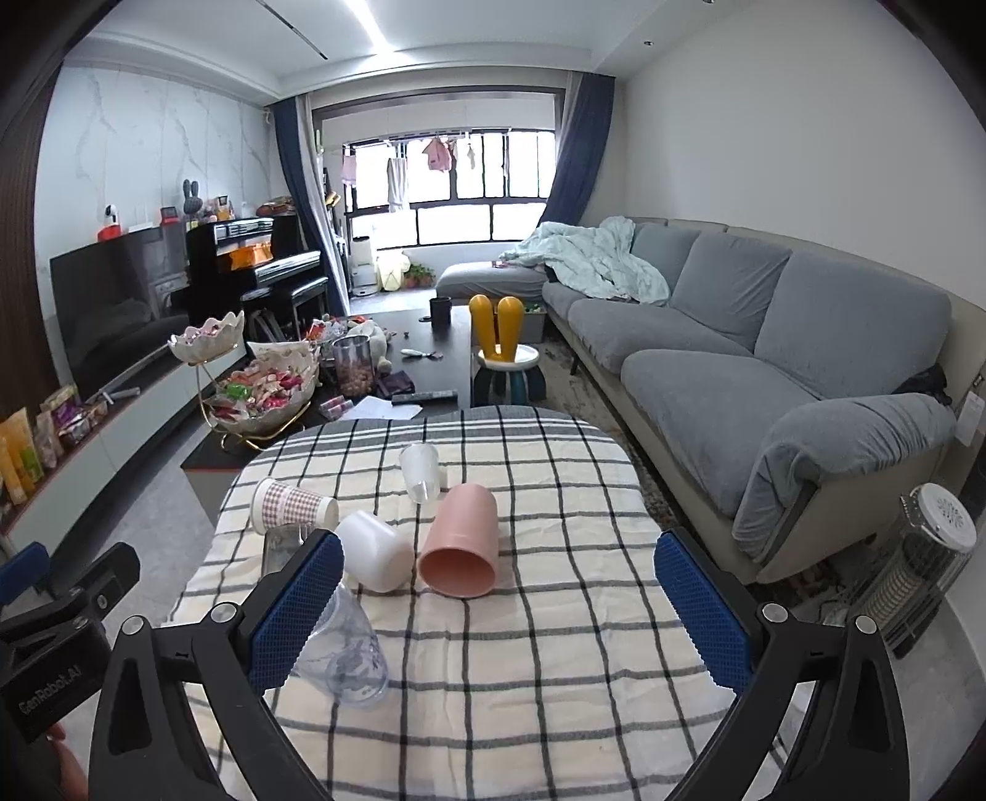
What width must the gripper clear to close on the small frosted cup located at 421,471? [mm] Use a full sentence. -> The width across the small frosted cup located at 421,471 works out to 46 millimeters.
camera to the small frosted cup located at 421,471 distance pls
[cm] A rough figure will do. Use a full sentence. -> The depth of the small frosted cup located at 421,471 is 45 centimeters.
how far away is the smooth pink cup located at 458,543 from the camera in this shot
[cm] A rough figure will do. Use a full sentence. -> Measured from the camera, the smooth pink cup located at 458,543 is 31 centimeters away.
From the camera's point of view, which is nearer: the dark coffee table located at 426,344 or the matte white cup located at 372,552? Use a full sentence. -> Checking the dark coffee table located at 426,344 against the matte white cup located at 372,552, the one with less depth is the matte white cup.
